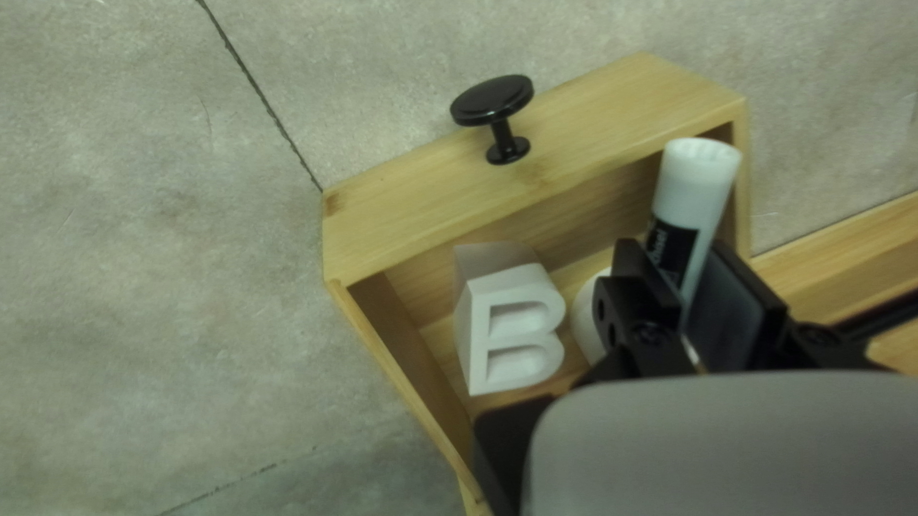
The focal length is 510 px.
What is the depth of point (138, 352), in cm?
25.6
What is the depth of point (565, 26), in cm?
20.9
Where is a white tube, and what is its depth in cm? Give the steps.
Pixel: (703, 160)
Endpoints: (652, 214), (714, 235)
Apparent span = sqrt((714 - 652)^2 + (235 - 214)^2) = 65 px
True span ≈ 1.7 cm
Distance from the camera = focal length * true span / apparent span = 510 * 1.7 / 65 = 13.3 cm
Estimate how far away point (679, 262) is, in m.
0.141
